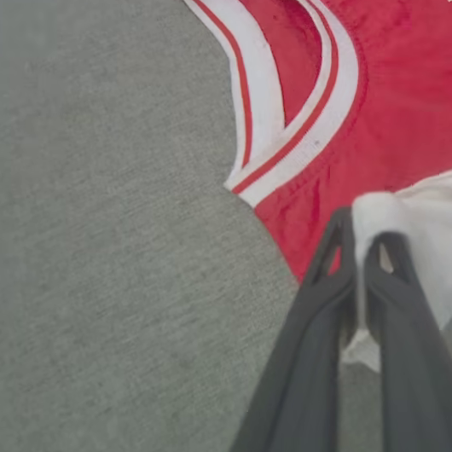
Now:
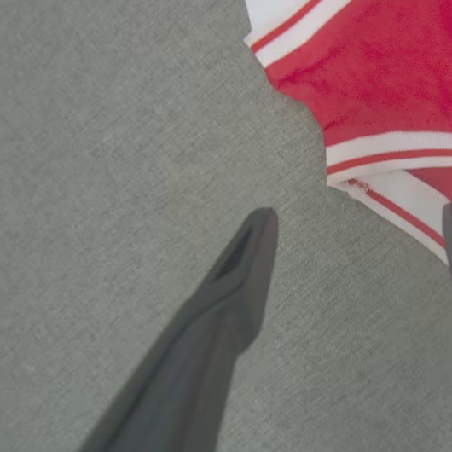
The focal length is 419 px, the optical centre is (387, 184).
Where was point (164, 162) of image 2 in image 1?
[88, 80]
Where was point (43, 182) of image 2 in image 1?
out of view
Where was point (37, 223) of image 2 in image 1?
out of view
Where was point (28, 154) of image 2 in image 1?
out of view
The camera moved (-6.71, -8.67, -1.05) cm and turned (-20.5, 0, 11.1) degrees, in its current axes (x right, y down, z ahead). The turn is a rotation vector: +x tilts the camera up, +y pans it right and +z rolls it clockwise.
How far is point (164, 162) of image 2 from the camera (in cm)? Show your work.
Match in image 1: (88, 80)
Lens distortion: too large to triangulate
Depth by eye ≈ 20.2 cm
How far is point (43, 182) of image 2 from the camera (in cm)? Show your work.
Match in image 1: out of view, so can't triangulate
Depth by eye ≈ 21.0 cm
